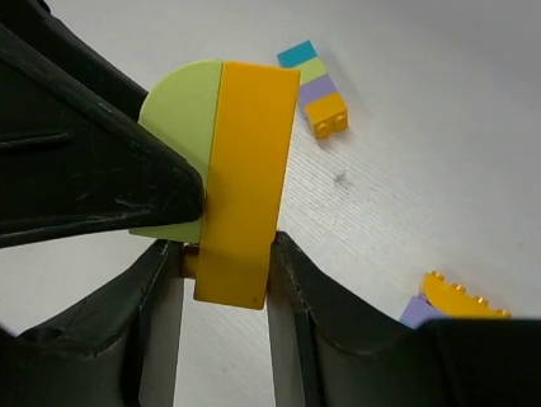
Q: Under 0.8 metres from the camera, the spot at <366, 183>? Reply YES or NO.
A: YES
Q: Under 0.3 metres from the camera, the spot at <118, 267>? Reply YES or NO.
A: NO
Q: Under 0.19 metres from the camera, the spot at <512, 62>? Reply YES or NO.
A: NO
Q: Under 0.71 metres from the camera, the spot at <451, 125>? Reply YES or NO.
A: YES
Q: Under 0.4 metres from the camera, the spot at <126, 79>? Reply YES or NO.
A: YES
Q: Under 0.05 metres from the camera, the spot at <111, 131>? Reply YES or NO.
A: NO
